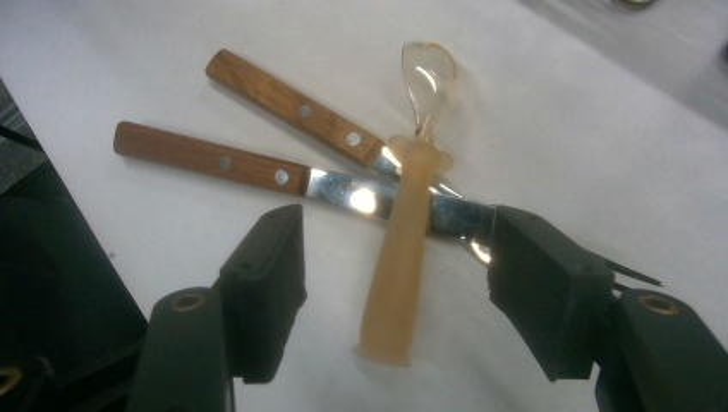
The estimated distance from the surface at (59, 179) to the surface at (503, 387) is 22.1 cm.
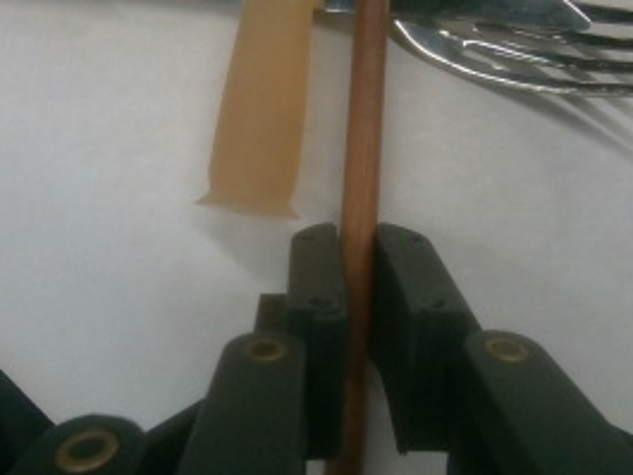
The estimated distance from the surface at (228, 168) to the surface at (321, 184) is 2.2 cm.
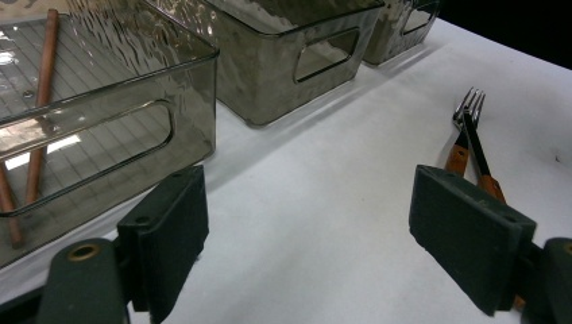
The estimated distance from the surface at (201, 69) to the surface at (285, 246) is 10.7 cm.
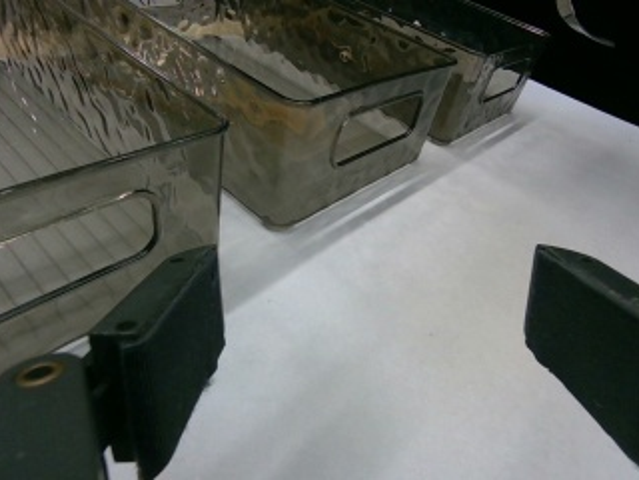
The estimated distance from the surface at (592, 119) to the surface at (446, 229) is 32.1 cm.
